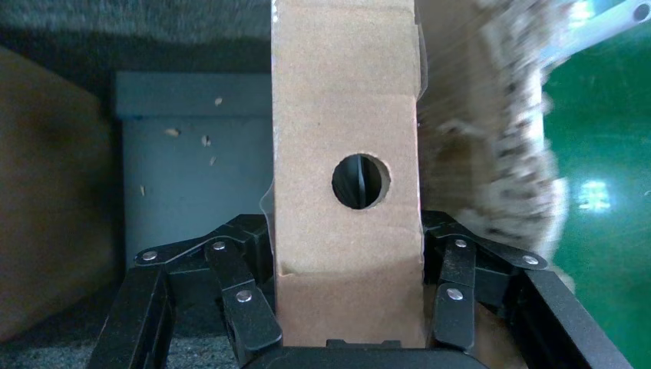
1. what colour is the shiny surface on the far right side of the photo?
it's green.
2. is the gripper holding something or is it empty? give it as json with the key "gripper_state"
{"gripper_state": "holding something"}
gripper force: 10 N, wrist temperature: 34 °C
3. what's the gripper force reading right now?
the gripper force is 10 N.
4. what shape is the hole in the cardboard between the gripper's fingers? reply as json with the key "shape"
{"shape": "round"}
5. Based on this photo, what's the distance between the cardboard box seen at (345, 114) and pixel (45, 245) in centimetres? Digits only.
29.3
